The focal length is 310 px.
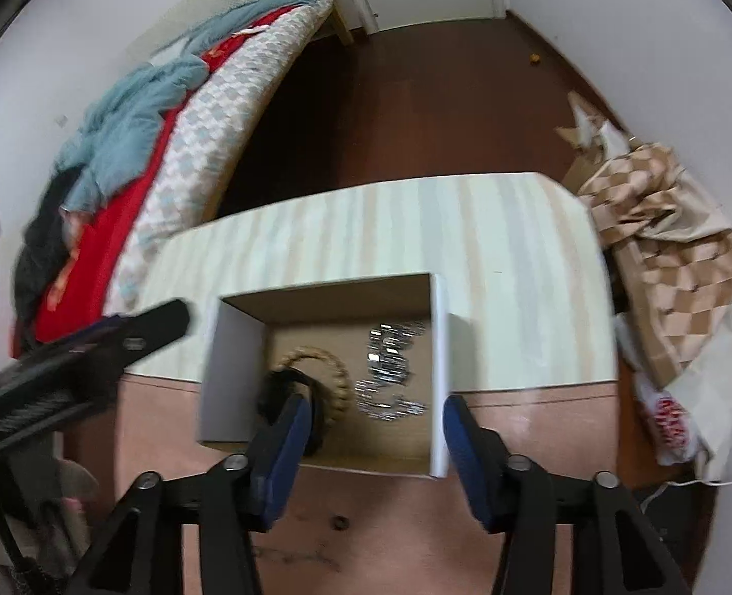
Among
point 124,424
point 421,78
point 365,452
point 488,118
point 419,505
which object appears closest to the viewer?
point 419,505

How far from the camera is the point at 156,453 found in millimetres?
288

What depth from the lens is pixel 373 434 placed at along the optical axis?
0.226 metres

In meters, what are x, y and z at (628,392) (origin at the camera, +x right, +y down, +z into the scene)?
(0.574, 0.195, 0.483)

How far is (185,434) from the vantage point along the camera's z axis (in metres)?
0.284

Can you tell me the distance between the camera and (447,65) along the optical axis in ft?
3.716

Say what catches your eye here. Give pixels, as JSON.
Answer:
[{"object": "silver chain", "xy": [389, 378]}]

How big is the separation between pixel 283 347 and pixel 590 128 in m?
0.760

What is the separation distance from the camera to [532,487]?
5.9 cm

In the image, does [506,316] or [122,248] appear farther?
[122,248]

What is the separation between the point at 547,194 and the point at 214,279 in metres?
0.377

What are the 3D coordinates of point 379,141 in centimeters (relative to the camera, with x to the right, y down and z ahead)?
(4.5, -55.1, 101.4)

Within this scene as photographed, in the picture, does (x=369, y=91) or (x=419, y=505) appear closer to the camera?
(x=419, y=505)

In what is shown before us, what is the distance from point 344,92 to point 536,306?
1.423m

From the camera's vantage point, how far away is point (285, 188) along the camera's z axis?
106.4cm

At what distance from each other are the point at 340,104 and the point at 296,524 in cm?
144.4

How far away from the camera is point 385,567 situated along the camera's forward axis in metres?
0.178

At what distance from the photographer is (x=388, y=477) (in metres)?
0.210
